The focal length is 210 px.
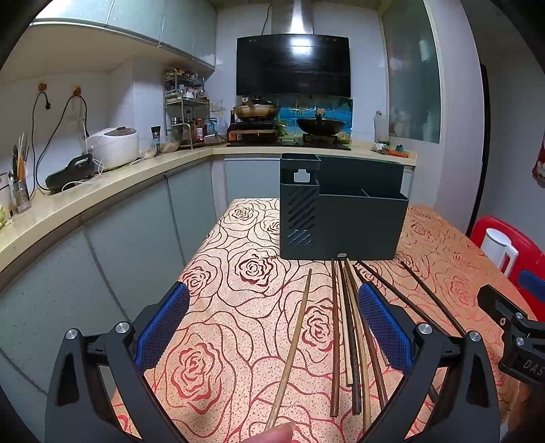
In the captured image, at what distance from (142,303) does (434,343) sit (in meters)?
0.821

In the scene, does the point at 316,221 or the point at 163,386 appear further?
the point at 316,221

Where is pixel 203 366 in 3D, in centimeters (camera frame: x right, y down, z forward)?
(-6.9, 14.2, 17.0)

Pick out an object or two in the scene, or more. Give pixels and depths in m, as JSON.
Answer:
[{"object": "light brown chopstick", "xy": [293, 344], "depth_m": 0.198}, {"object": "dark green utensil holder", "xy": [344, 218], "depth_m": 0.302}, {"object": "kitchen counter", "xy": [102, 191], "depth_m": 0.433}, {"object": "rice cooker", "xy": [112, 147], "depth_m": 0.711}]

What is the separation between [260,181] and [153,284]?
30.63 inches

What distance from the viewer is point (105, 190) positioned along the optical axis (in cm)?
44.5

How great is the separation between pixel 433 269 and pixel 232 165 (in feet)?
3.586

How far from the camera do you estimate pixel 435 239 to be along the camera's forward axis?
0.381 m

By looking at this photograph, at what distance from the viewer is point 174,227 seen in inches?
33.27

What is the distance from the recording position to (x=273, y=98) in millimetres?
1420

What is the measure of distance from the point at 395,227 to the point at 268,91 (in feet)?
4.651

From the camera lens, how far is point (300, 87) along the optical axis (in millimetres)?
1258

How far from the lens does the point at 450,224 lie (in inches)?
17.84

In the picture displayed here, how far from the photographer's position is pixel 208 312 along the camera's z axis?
239mm

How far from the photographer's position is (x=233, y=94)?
1.441m

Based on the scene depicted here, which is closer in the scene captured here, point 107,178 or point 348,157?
point 348,157

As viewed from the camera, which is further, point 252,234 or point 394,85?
point 394,85

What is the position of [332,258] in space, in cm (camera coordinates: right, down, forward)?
(10.1, 5.3, 33.5)
